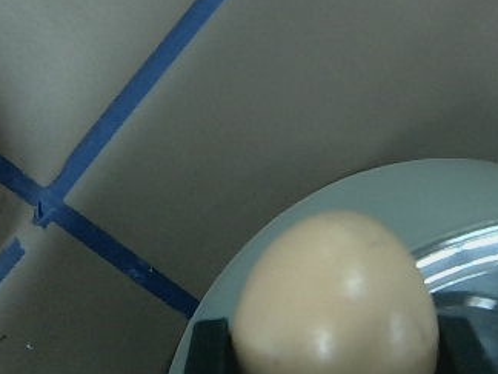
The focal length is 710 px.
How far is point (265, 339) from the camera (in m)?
0.14
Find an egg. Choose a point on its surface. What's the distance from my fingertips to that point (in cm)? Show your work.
Where the fingertips would meet: pixel (329, 364), depth ≈ 16.0 cm
Egg: pixel (334, 320), depth ≈ 14.2 cm
Ahead = object depth - fingertip depth = 14.2 - 16.0 = -1.8 cm
Right of the fingertips ≈ 0.0 cm
Down from the fingertips ≈ -1.5 cm
Distance = √(ahead² + right² + down²) = √((-1.8)² + 0.0² + (-1.5)²) = 2.3 cm
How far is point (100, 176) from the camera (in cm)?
32.2
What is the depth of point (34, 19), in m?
0.32
